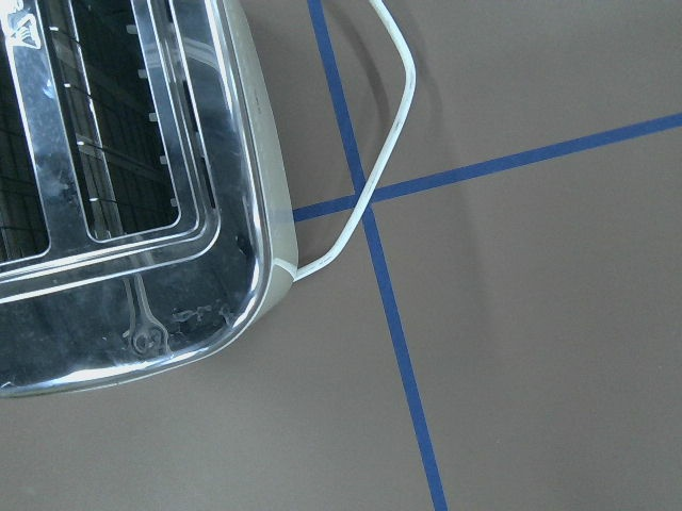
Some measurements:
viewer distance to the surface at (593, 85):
377 mm.
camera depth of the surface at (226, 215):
197 mm.
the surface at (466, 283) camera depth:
381 mm.
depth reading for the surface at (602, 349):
383 mm.
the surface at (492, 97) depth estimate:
377 mm.
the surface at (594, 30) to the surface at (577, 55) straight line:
24 mm.
